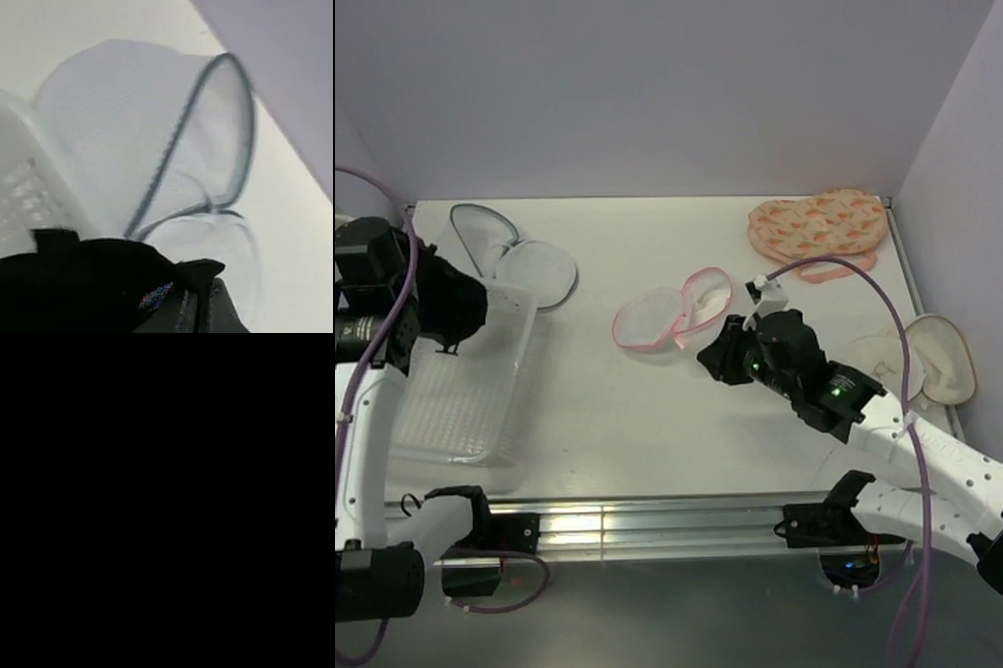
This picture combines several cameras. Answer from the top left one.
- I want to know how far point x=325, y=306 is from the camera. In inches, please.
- about 23.1 inches
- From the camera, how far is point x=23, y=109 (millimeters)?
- about 348 millimeters
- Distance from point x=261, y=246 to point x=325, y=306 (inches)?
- about 4.4 inches
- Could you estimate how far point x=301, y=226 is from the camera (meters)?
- about 0.604 meters
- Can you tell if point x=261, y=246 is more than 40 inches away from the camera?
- nope
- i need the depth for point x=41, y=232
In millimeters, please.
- about 381 millimeters
